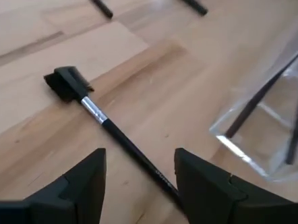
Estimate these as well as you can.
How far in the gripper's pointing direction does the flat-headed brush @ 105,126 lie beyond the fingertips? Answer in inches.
That'd be 1.2 inches.
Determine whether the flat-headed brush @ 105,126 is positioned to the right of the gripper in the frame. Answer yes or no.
No.
